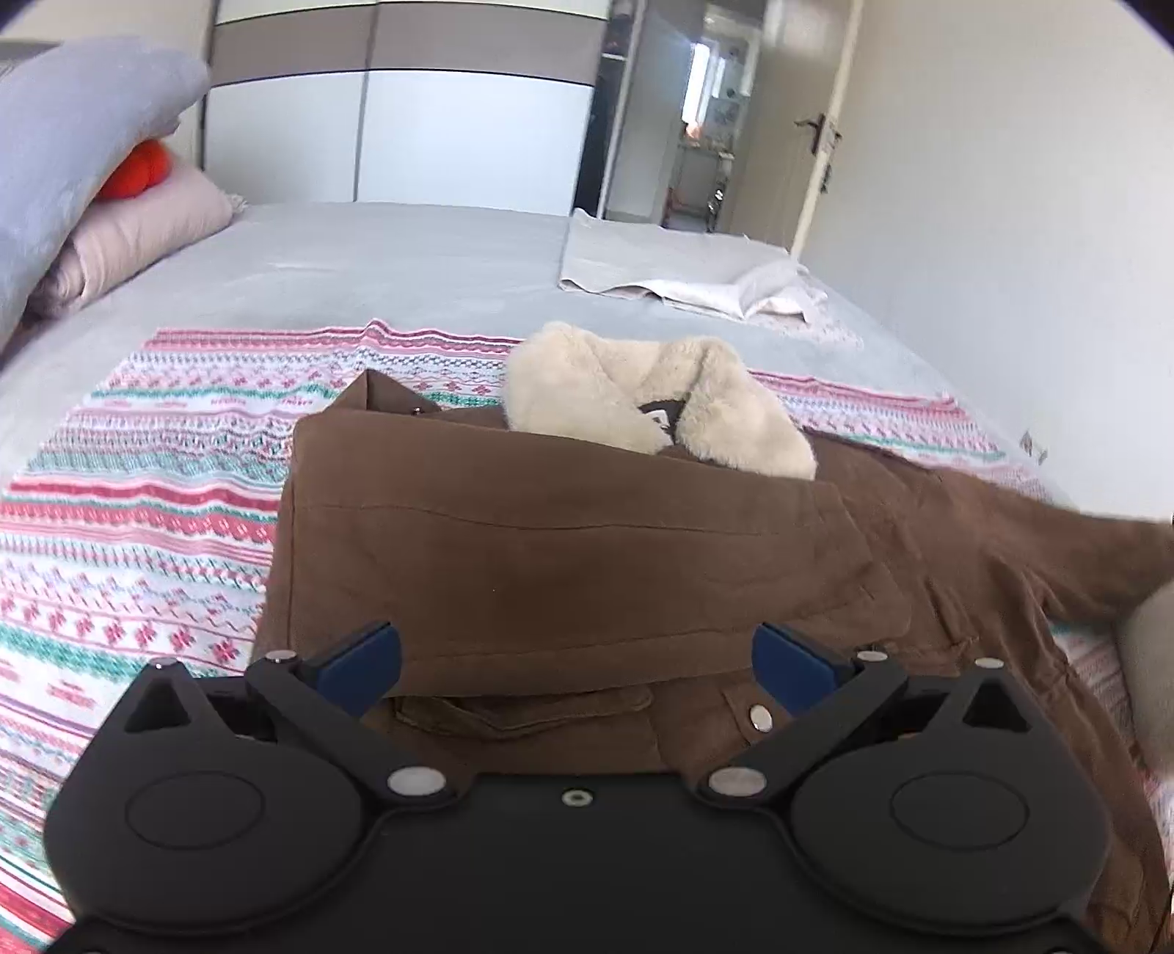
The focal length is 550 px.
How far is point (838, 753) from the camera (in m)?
0.067
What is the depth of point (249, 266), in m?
0.711
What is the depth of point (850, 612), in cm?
31.4
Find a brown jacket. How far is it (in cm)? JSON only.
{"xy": [558, 543], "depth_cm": 31.9}
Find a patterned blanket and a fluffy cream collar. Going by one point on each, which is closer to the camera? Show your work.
Patterned blanket: at (132, 470), depth ≈ 31.5 cm
Fluffy cream collar: at (646, 396), depth ≈ 45.7 cm
Compare the depths: 31.5 < 45.7
Answer: patterned blanket
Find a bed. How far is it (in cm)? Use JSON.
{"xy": [367, 264], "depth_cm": 75.4}
